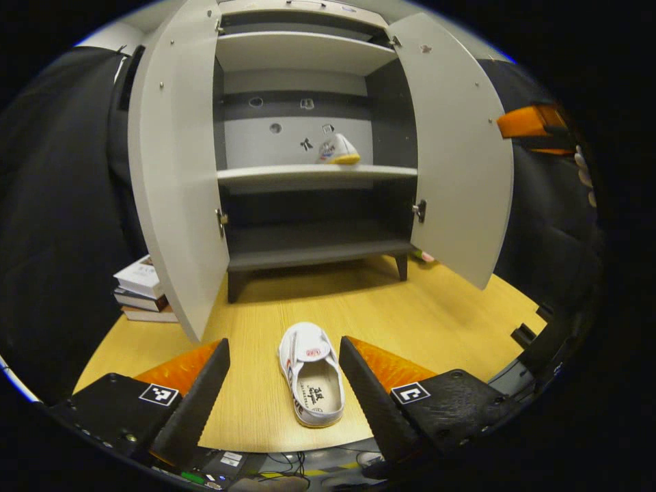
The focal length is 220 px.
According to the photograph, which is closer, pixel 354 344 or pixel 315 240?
pixel 354 344

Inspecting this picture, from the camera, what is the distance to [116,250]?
596 mm

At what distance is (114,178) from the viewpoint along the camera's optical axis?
544 mm

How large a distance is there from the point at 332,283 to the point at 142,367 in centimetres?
50.2

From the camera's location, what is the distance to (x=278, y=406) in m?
0.23

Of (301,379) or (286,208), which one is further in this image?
(286,208)

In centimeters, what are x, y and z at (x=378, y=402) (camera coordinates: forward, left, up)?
(7.5, -2.8, -8.2)

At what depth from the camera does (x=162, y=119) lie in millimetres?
130

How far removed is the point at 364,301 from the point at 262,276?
282mm

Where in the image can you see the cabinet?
(297,51)

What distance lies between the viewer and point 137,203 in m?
0.13

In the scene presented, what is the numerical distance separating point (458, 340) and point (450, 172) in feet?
1.24

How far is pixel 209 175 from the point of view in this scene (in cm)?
31.5

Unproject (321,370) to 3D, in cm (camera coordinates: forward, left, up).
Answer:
(28.5, 0.1, -21.6)

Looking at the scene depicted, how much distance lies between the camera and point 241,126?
54.4 cm

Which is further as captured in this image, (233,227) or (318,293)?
(233,227)

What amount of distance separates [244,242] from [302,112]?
1.638ft

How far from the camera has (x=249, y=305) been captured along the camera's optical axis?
1.524 ft
